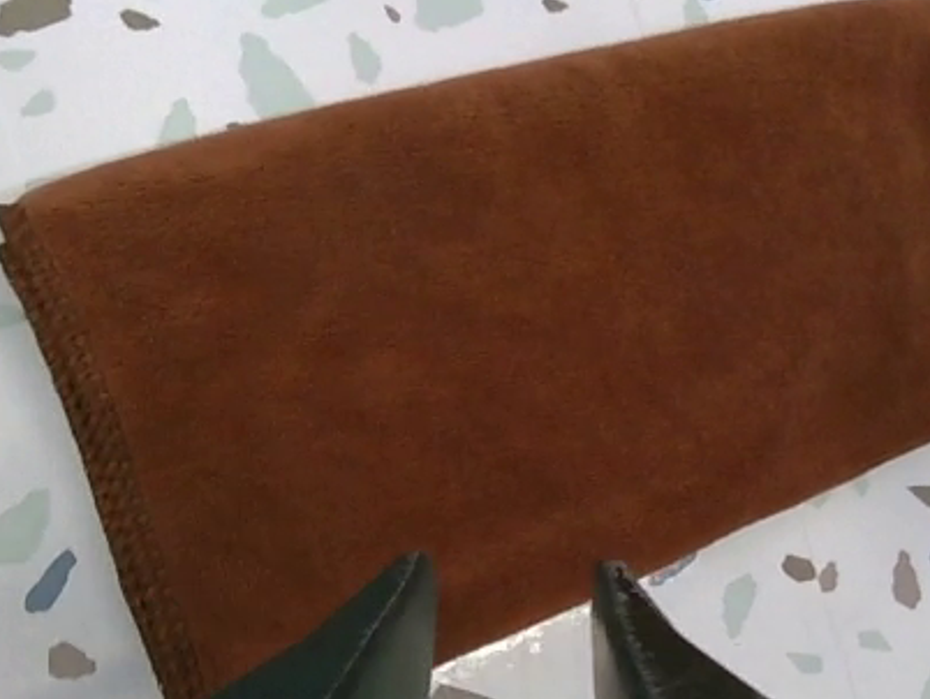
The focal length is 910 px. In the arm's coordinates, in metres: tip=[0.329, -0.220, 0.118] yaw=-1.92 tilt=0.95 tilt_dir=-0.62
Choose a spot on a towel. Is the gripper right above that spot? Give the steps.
Towel: pixel (544, 306)
Spot straight below the gripper: (397, 543)
Gap right in the image ≈ 0.040 m
Gap up in the image ≈ 0.065 m
Image right, in the arm's axes = (cos(yaw), sin(yaw)) = (cos(-1.92), sin(-1.92)) = (-0.342, -0.940)
Image up, in the arm's axes = (-sin(yaw), cos(yaw)) = (0.940, -0.342)
Move = gap right × image right + gap up × image up = 0.040 × (-0.342, -0.940) + 0.065 × (0.940, -0.342) = (0.047, -0.060) m
New position = tip + move = (0.329, -0.220) + (0.047, -0.060) = (0.376, -0.280) m
Length of the move = √(0.047² + (-0.060)²) = 0.076 m
Lined up (within 0.02 m)? 0.076 ≥ 0.02, so no
